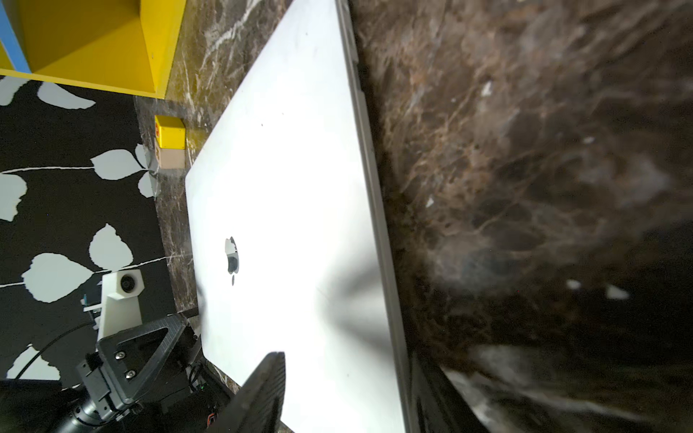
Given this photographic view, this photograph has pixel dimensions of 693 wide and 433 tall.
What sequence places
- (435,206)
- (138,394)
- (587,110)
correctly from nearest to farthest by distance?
(587,110) → (435,206) → (138,394)

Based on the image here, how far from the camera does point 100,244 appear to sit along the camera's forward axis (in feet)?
1.916

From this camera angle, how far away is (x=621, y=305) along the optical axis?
61 mm

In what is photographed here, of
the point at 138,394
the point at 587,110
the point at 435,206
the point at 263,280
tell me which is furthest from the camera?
the point at 138,394

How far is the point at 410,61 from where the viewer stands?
92 millimetres

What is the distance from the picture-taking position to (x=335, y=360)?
0.417 ft

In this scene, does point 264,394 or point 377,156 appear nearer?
point 264,394

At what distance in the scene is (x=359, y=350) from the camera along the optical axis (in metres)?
0.114

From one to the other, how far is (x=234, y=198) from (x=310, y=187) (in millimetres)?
110

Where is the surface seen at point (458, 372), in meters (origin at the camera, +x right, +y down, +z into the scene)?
(0.045, 0.055, 0.095)

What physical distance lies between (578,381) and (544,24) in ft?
0.305

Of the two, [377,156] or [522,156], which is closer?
[522,156]

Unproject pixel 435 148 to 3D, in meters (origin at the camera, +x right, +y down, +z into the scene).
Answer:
(0.034, -0.025, 0.090)

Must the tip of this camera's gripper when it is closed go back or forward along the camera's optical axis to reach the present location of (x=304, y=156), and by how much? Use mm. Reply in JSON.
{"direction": "forward", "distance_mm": 27}

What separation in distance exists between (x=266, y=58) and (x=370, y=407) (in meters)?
0.188

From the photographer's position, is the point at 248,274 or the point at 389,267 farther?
the point at 248,274

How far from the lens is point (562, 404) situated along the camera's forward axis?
73 millimetres

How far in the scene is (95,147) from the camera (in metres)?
0.598

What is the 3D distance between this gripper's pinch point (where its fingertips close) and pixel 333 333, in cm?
3.0

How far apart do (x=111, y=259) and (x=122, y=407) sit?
51.8 centimetres

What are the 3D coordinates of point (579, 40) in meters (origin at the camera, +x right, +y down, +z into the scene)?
(0.059, -0.043, 0.061)

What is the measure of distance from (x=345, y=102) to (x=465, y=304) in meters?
0.089

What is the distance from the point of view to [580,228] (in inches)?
2.56

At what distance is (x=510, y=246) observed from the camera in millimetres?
77

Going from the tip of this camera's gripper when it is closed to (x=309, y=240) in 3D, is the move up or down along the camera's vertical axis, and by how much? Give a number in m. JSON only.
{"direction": "up", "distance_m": 0.042}

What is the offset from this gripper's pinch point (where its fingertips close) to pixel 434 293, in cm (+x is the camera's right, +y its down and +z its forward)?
(3.6, -2.4, 0.3)

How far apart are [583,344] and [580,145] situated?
2.01 inches
